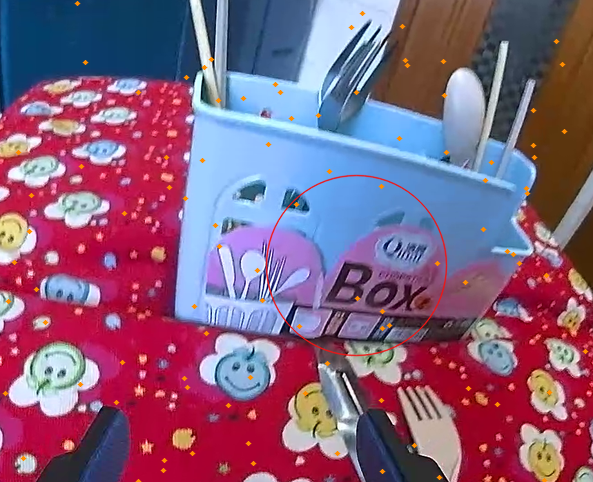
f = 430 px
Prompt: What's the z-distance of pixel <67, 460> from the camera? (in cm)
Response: 7.6 cm

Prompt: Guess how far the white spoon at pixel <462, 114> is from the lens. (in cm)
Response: 22.0 cm

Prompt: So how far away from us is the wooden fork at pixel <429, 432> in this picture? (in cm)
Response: 18.1 cm

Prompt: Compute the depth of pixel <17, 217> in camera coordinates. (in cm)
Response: 22.7 cm

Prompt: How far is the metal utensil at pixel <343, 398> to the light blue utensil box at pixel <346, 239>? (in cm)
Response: 7.4 cm

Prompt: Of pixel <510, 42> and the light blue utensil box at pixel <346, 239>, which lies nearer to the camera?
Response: the light blue utensil box at pixel <346, 239>

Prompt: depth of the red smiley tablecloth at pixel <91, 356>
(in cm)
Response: 17.4 cm

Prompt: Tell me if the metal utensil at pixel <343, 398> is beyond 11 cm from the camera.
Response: yes

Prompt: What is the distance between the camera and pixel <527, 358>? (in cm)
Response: 24.9 cm

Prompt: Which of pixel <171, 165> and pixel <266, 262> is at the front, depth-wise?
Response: pixel <266, 262>

